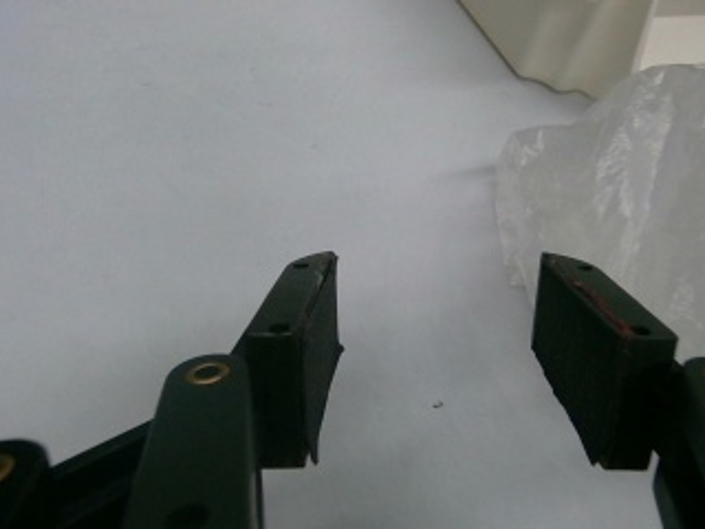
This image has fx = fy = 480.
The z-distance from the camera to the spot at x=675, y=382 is 0.066 meters.
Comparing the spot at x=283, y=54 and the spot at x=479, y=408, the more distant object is the spot at x=283, y=54.
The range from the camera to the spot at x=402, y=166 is 0.205 meters.
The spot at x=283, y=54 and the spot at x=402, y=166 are 0.090 meters apart.
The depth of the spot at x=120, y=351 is 0.155 meters.
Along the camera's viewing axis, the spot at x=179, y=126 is 0.207 meters out.
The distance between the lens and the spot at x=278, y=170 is 0.198 meters.
